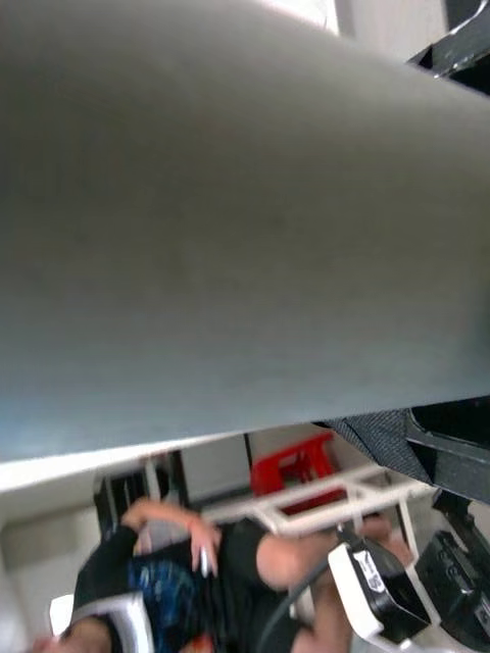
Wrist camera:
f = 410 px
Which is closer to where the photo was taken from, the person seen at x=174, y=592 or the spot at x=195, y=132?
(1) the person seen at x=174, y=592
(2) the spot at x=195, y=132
2
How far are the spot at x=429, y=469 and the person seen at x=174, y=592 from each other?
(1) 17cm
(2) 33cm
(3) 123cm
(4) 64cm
3
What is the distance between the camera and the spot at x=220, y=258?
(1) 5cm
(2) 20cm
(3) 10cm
1
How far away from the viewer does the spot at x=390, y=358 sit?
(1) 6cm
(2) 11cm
1
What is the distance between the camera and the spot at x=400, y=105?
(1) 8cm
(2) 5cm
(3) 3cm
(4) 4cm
2
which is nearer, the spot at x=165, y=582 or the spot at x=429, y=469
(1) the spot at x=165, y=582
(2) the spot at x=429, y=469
2
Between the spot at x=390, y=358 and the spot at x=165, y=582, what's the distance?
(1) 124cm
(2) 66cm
1
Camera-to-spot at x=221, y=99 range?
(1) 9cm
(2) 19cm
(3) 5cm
3
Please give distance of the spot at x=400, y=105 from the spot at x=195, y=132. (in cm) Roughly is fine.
3cm
